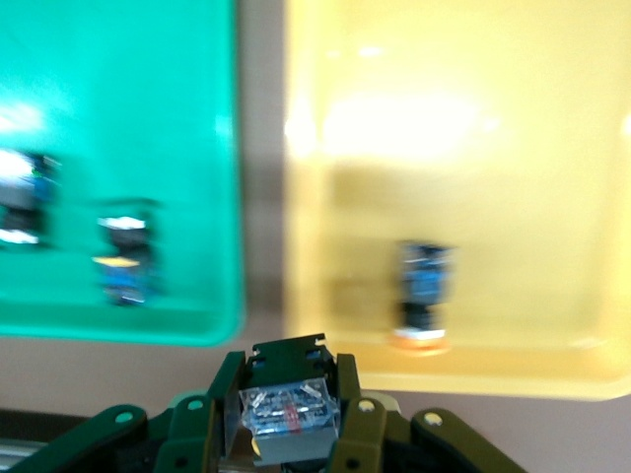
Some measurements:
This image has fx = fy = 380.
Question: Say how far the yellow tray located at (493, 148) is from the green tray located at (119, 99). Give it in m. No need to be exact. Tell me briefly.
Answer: 0.27 m or so.

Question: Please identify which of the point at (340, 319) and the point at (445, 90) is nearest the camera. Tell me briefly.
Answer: The point at (445, 90), I think.

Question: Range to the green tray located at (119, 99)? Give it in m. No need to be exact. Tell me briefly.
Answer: Looks like 0.28 m.

